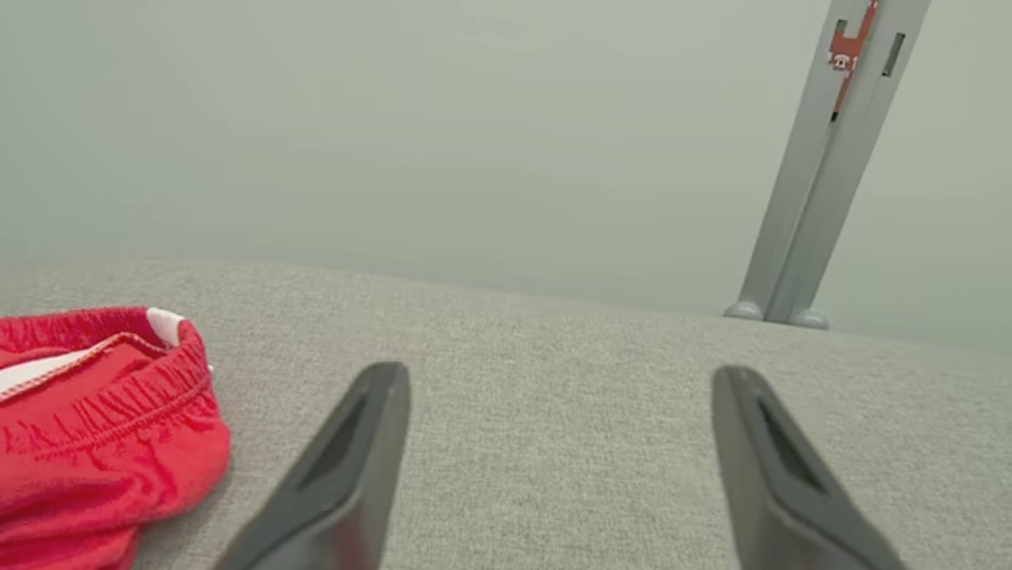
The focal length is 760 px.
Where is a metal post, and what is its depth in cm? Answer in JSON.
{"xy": [867, 84], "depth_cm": 63.4}
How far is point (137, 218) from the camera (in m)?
0.699
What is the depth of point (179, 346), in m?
0.267
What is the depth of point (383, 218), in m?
0.699
